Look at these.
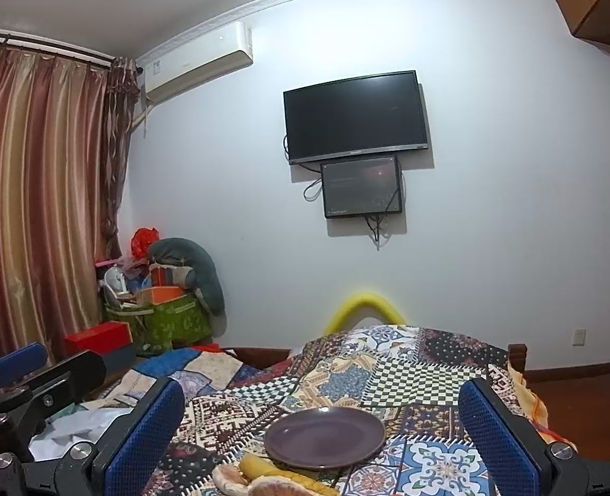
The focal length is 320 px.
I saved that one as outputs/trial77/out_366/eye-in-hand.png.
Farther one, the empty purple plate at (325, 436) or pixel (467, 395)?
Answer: The empty purple plate at (325, 436) is deeper.
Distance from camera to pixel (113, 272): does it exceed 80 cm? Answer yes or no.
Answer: yes
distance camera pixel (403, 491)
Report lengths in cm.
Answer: Approximately 30.6 cm.
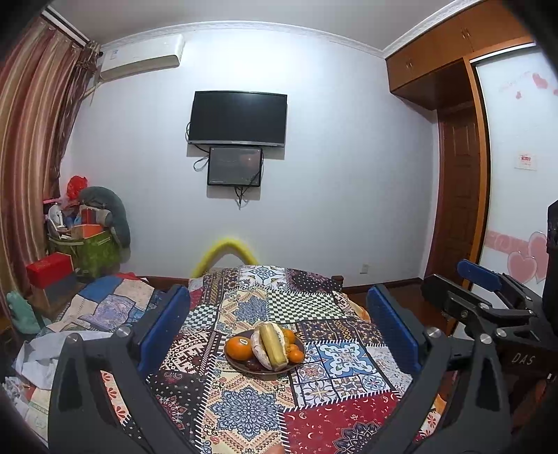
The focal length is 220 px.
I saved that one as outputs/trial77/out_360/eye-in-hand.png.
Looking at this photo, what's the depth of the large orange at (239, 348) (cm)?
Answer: Its depth is about 41.1 cm.
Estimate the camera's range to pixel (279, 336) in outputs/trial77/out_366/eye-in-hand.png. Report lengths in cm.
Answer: The camera is 188.3 cm from pixel (279, 336) in outputs/trial77/out_366/eye-in-hand.png.
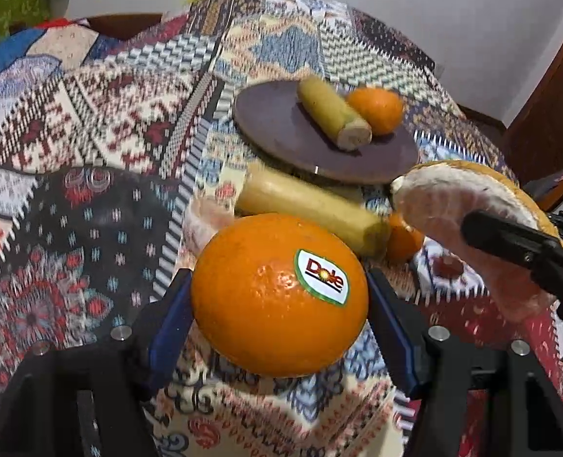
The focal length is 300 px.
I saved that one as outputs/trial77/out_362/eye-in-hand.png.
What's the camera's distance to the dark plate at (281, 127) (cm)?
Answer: About 27.2 cm from the camera.
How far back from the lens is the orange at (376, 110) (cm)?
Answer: Roughly 27.5 cm from the viewpoint.
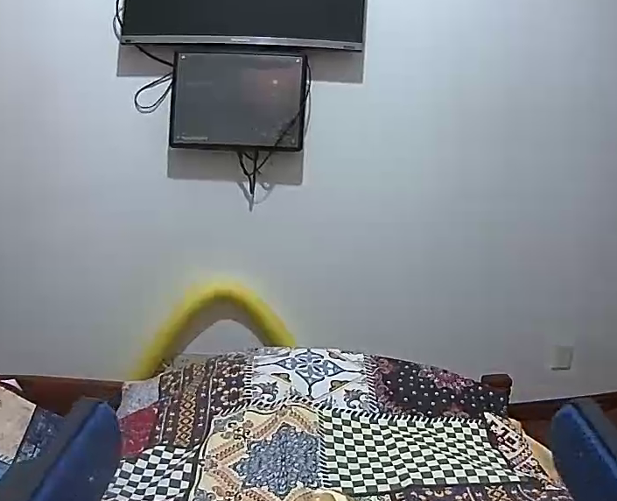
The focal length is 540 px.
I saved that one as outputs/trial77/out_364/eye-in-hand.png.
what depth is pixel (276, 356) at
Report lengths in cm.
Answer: About 91.0 cm from the camera.
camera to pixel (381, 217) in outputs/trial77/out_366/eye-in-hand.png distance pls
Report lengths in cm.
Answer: I'd estimate 162.7 cm.
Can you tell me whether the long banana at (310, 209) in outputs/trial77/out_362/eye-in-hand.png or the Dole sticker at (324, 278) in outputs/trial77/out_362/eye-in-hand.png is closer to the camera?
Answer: The Dole sticker is in front.
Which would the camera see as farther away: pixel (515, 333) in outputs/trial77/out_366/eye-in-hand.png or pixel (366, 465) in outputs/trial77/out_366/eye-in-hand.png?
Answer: I'd go with pixel (515, 333) in outputs/trial77/out_366/eye-in-hand.png.
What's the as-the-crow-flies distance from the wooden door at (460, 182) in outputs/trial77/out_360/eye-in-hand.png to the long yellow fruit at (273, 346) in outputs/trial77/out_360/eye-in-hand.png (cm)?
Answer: About 217.5 cm.
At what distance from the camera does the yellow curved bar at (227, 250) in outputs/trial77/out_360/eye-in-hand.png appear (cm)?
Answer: 164.8 cm from the camera.
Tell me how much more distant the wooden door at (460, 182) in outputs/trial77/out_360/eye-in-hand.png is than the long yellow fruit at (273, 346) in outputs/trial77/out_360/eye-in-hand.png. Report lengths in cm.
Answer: About 108.5 cm further away.
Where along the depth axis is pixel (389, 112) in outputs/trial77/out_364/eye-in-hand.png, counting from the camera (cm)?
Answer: Approximately 162.9 cm.
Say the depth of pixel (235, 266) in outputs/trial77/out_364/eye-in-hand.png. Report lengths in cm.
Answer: It's roughly 168.0 cm from the lens.
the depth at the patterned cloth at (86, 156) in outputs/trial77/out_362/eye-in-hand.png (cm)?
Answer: It's 19.5 cm away.
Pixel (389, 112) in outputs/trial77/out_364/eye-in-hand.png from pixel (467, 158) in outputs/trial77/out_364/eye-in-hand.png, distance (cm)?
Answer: Looks like 30.0 cm.
